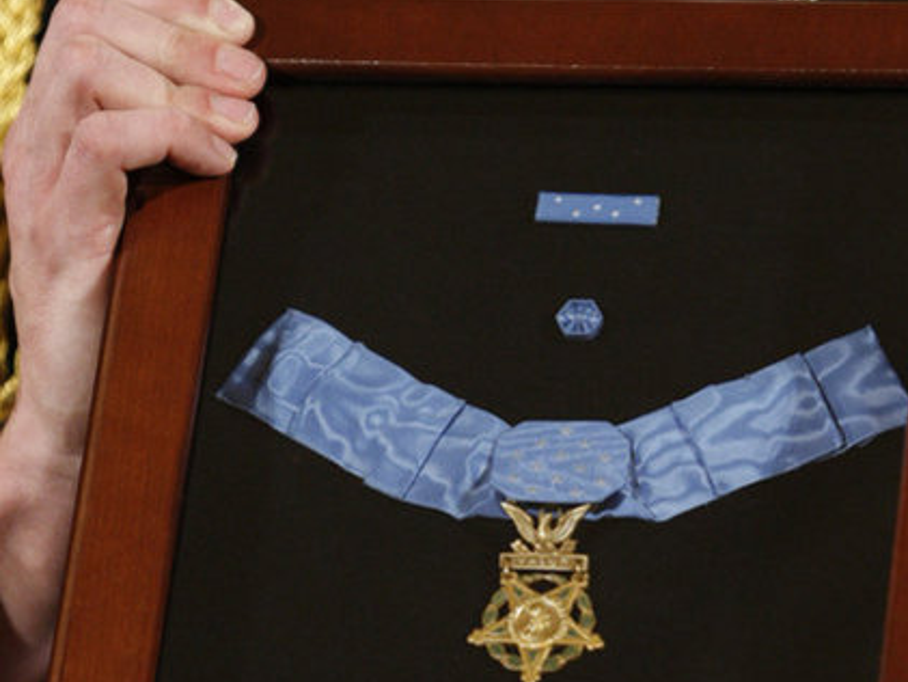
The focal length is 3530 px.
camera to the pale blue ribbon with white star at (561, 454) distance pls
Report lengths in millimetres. approximately 1024 millimetres
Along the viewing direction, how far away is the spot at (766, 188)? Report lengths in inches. approximately 41 inches
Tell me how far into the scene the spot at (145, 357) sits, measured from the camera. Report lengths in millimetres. approximately 1054 millimetres
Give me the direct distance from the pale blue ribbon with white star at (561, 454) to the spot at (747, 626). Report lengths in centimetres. approximately 8 centimetres
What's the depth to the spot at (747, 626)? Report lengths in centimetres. approximately 99 centimetres
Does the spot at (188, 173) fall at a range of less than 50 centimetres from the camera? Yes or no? no
